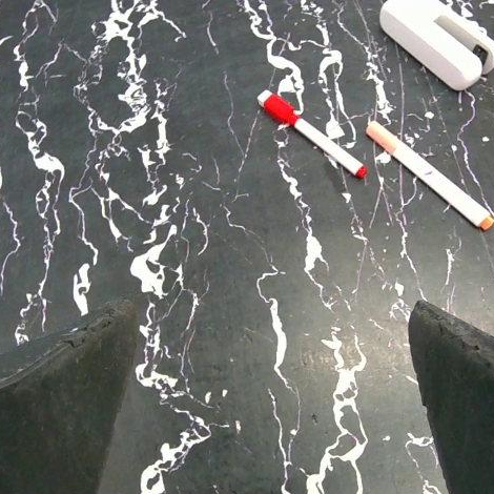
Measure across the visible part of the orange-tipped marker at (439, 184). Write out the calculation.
Real size ≈ 12.1 cm
Opposite edges: (368, 127), (491, 226)
Apparent size = √((491 − 368)² + (226 − 127)²) = 158 px
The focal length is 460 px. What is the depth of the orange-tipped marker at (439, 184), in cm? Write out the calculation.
Distance = focal length × real size ÷ apparent size = 460 × 12.1 ÷ 158 = 35.2 cm
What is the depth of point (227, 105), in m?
0.39
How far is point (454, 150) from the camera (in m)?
0.36
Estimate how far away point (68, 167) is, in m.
0.38
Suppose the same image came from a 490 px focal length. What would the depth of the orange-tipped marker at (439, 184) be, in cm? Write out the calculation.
Distance = focal length × real size ÷ apparent size = 490 × 12.1 ÷ 158 = 37.5 cm
